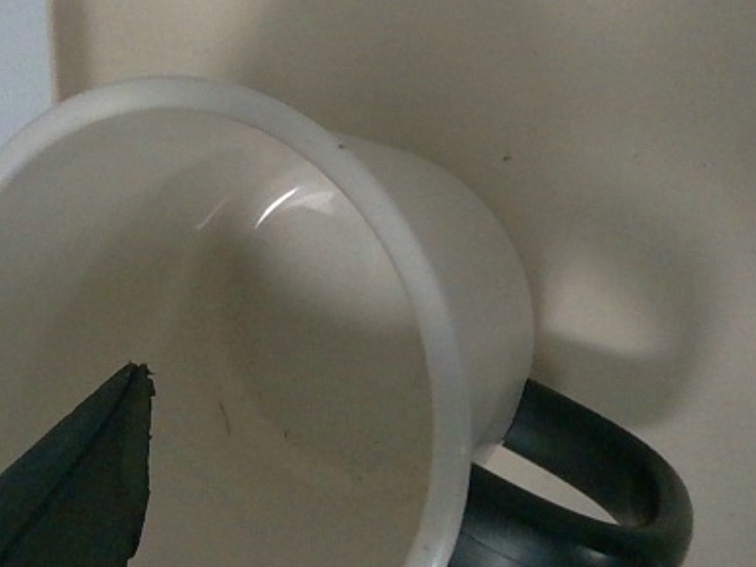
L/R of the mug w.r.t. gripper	left
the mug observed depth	19.9 centimeters
